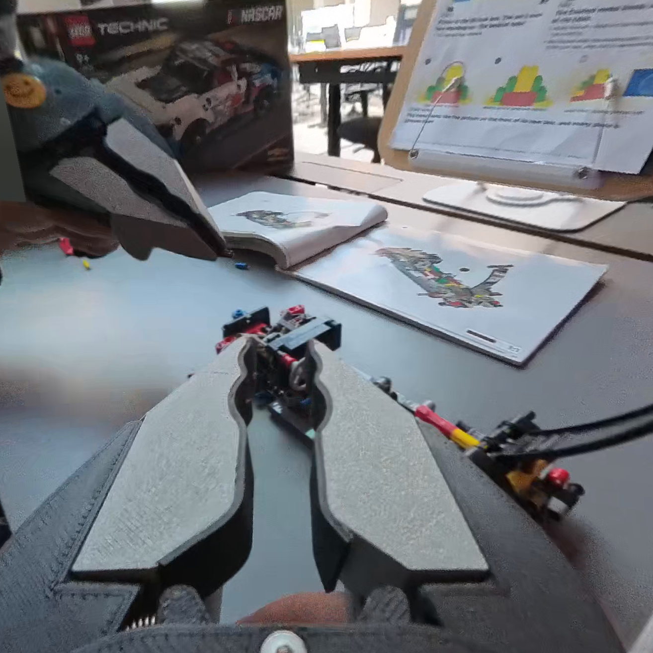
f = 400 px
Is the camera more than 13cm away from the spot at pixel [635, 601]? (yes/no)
yes
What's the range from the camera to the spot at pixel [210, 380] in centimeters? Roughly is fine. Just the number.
11
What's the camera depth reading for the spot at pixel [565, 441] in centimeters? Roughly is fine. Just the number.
17
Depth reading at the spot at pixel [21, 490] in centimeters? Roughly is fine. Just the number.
21
